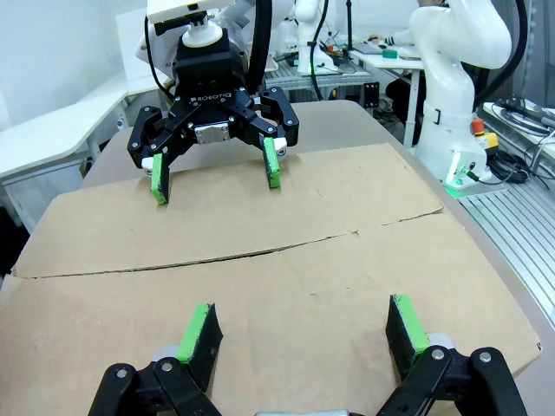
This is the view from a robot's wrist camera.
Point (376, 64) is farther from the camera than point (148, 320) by 133 centimetres.
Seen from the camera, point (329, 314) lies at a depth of 17 centimetres.
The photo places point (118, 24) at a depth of 146 centimetres.
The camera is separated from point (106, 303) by 18 centimetres.
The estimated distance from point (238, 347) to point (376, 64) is 170 centimetres.
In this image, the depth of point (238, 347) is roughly 16 centimetres.
